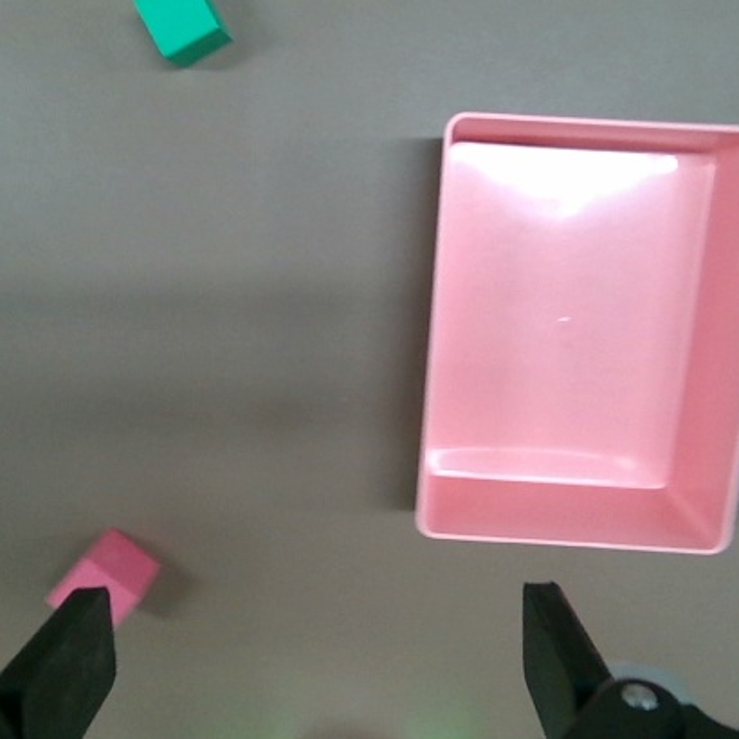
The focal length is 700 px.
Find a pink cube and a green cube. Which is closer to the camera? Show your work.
Pink cube: pixel (118, 566), depth ≈ 63.5 cm
Green cube: pixel (182, 20), depth ≈ 52.7 cm
Comparison: 52.7 < 63.5
Answer: green cube
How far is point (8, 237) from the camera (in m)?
0.62
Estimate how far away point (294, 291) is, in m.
0.62
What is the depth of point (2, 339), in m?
0.64
